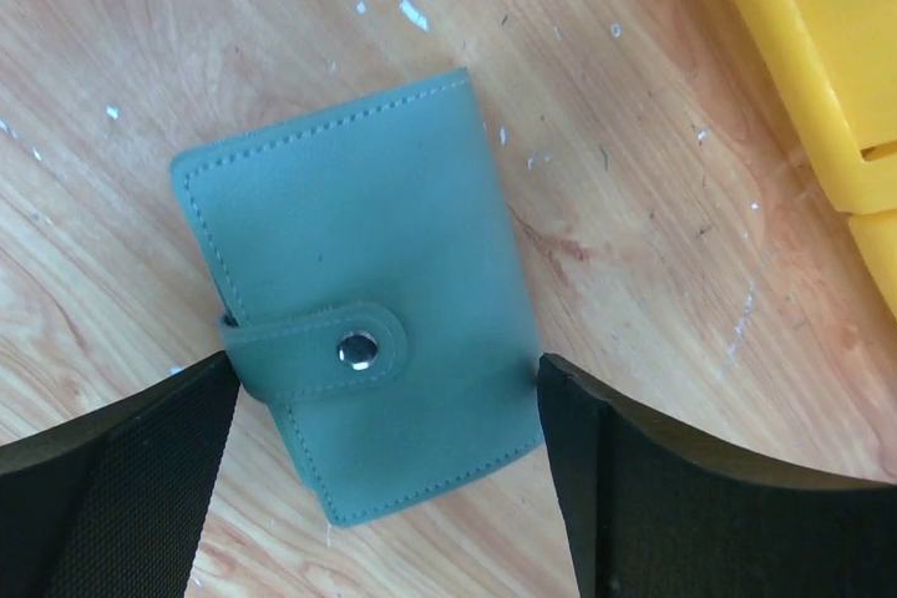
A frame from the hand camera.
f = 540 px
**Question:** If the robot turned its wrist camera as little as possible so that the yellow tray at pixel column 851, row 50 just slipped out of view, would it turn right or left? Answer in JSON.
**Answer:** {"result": "left"}

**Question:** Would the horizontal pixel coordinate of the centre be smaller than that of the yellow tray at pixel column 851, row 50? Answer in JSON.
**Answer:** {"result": "yes"}

